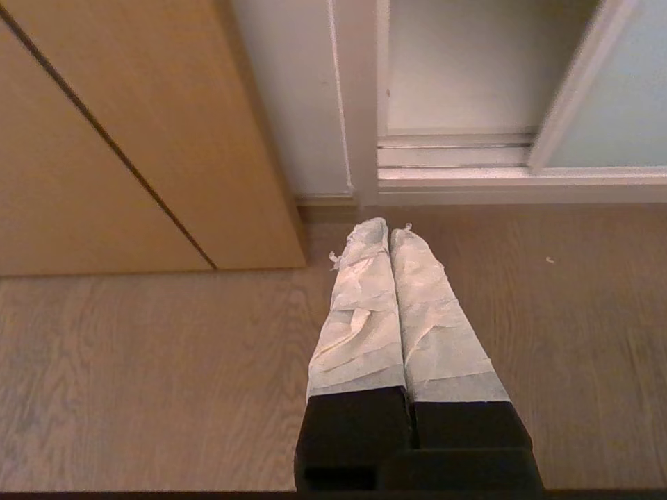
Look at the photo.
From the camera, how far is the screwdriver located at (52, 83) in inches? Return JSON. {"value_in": null}
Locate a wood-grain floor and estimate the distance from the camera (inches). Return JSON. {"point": [625, 333], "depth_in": 27.1}
